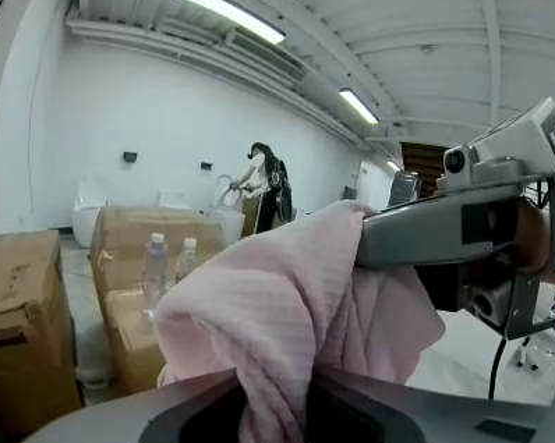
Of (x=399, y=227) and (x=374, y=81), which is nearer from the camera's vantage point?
(x=399, y=227)

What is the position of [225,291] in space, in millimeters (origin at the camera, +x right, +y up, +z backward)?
(-24, -32, -91)

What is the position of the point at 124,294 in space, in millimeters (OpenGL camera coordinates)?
(-485, -213, -549)

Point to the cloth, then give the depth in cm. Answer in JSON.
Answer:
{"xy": [282, 368], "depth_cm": 7.2}

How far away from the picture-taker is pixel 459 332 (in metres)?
1.094

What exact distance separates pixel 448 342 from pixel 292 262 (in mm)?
1795

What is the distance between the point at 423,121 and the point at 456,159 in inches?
165.65

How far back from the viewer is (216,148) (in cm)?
297.9

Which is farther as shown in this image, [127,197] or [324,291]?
[127,197]

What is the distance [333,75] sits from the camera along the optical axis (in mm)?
2774

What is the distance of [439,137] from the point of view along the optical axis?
3309 millimetres

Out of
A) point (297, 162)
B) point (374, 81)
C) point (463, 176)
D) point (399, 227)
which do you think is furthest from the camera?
point (297, 162)

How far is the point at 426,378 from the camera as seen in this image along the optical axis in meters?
0.886

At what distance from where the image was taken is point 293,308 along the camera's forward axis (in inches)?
3.43

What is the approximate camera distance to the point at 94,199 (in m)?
1.953

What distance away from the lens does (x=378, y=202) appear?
514.7 cm

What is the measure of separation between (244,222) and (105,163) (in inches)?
75.97

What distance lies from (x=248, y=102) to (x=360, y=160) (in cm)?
337.5
